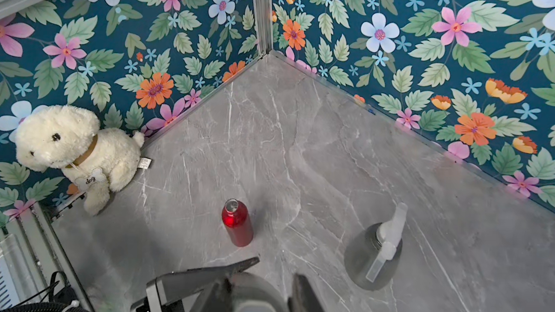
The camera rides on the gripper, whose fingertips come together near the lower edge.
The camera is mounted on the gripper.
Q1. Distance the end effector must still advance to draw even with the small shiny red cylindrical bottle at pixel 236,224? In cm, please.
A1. 31.7 cm in the pointing direction.

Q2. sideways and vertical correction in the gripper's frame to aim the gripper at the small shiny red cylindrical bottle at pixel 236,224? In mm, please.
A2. Move 29 mm to the left and 276 mm down.

